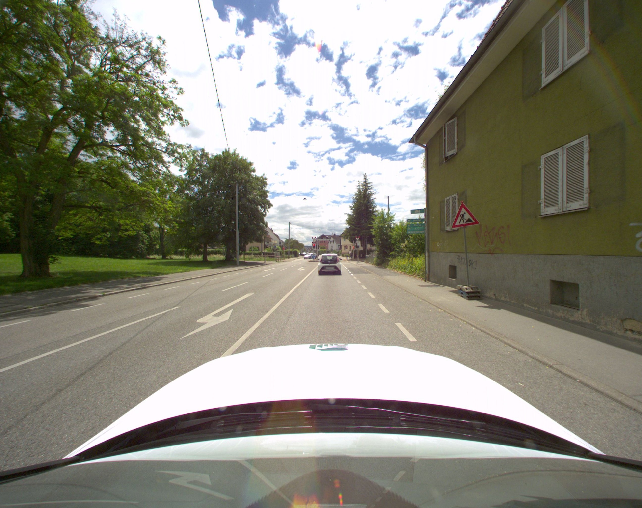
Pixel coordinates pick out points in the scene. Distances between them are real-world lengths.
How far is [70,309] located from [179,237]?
25.0 m

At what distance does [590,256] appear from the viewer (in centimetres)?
434

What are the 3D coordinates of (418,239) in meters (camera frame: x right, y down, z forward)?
(6.93, -0.98, 17.90)

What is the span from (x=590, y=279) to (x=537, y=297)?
125 cm

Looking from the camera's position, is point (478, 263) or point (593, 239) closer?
point (593, 239)

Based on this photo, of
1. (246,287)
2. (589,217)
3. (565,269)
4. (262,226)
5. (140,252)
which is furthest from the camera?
(140,252)

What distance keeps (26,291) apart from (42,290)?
1.51ft

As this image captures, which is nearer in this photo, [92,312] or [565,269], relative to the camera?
[565,269]

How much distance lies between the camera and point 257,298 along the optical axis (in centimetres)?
816

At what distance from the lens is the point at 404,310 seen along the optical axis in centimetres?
628

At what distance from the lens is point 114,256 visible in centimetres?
3711

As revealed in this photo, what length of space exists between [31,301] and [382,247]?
2290 cm

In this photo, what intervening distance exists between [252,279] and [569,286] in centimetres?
1333

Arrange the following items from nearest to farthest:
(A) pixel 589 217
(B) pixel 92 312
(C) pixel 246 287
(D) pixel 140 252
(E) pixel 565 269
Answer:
(A) pixel 589 217
(E) pixel 565 269
(B) pixel 92 312
(C) pixel 246 287
(D) pixel 140 252

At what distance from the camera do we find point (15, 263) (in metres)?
20.8

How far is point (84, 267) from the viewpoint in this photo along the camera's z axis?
65.3 ft

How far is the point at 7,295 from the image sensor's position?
30.1ft

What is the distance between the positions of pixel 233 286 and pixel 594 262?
1161cm

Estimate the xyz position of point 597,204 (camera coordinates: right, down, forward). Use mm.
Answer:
(4776, -827, 4218)

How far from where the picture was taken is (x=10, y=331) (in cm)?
513

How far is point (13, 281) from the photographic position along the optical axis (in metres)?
11.0

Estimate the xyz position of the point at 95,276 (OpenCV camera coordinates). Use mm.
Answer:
(-13316, 1384, 13896)

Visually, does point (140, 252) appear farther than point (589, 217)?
Yes
